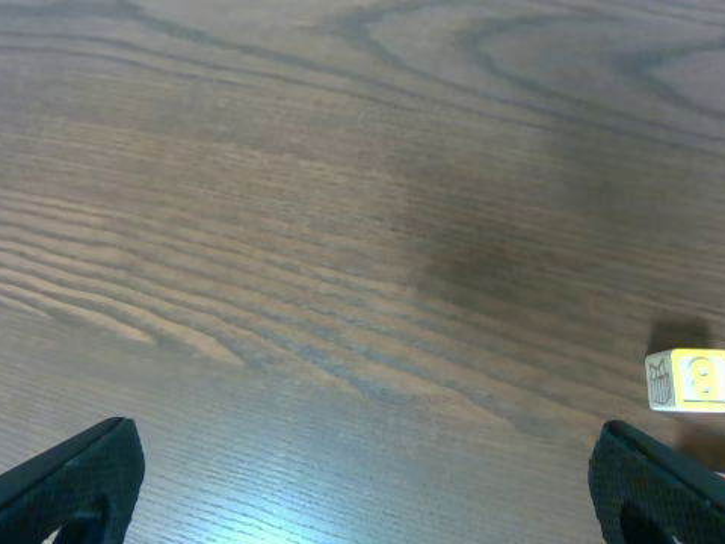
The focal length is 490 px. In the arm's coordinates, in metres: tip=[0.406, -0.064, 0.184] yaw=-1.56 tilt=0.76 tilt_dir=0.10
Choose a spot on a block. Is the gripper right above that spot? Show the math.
Block: pixel (692, 377)
Spot straight below the gripper: (385, 431)
Gap right in the picture ≈ 0.153 m
Gap up in the picture ≈ 0.027 m
Picture right, in the arm's axes = (cos(yaw), sin(yaw)) = (cos(-1.56), sin(-1.56)) = (0.011, -1.000)
Picture up, in the arm's axes = (-sin(yaw), cos(yaw)) = (1.000, 0.011)
Move = gap right × picture right + gap up × picture up = 0.153 × (0.011, -1.000) + 0.027 × (1.000, 0.011) = (0.029, -0.153) m
New position = tip + move = (0.406, -0.064) + (0.029, -0.153) = (0.435, -0.217) m
Length of the move = √(0.029² + (-0.153)²) = 0.156 m
Lined up (within 0.02 m)? 0.156 ≥ 0.02, so no
